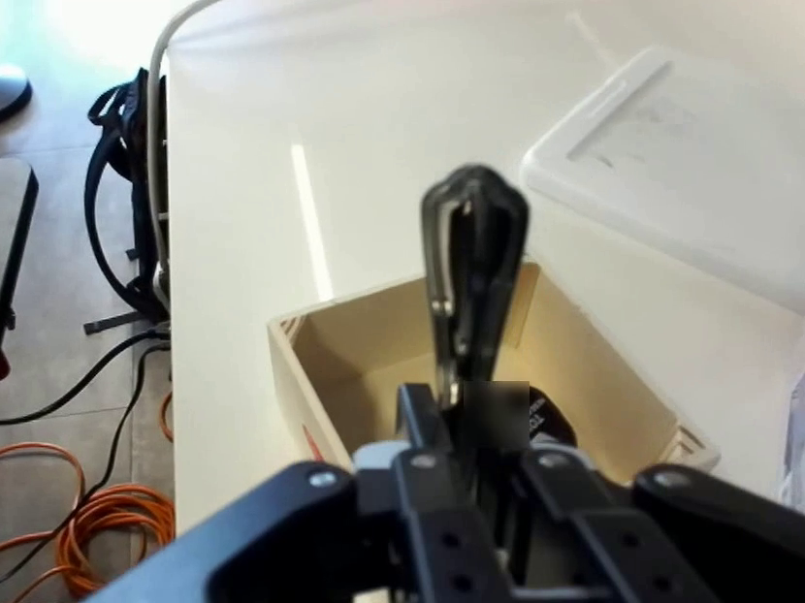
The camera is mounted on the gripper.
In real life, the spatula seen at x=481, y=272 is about four centimetres long.
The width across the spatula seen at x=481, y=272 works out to two centimetres.
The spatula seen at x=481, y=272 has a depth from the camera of fourteen centimetres.
